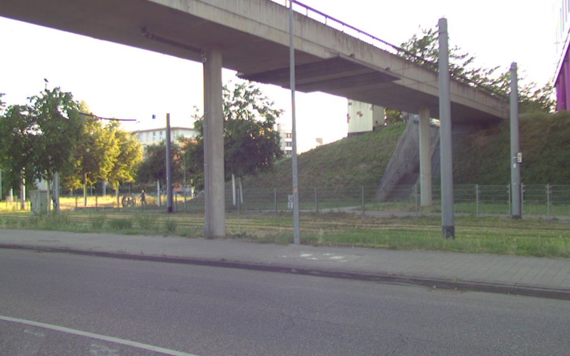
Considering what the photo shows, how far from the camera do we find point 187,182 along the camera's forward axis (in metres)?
40.8

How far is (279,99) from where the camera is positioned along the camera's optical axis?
1391 inches

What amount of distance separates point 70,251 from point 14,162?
10.6m

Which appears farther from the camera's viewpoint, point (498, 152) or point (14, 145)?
point (498, 152)

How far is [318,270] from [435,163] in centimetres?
3041

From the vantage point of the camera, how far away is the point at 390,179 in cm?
4056

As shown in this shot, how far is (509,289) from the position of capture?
8.79 metres

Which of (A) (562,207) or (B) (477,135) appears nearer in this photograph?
(A) (562,207)

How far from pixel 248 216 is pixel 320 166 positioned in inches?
609

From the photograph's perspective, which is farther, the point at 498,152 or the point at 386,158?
the point at 386,158

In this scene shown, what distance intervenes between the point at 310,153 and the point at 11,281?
38.6 m

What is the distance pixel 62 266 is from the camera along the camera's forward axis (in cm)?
1137

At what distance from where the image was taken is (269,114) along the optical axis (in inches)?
1405

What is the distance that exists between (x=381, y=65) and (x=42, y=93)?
16801mm

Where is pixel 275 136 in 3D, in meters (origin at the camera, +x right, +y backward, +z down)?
(-0.60, -32.79, -2.40)

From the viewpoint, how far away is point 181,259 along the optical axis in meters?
12.2

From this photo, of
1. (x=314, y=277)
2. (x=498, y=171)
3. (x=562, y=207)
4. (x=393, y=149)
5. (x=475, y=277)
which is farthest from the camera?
(x=393, y=149)

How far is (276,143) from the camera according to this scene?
3377 centimetres

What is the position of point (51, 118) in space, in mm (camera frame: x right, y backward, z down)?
(-10584, -23900, -2636)

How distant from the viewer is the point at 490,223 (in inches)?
890

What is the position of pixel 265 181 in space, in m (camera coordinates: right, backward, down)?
(-1.63, -45.08, 0.22)

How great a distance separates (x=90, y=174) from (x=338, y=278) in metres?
48.4

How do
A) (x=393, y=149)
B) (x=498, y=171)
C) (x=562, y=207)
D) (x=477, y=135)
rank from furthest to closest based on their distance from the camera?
(x=393, y=149), (x=477, y=135), (x=498, y=171), (x=562, y=207)
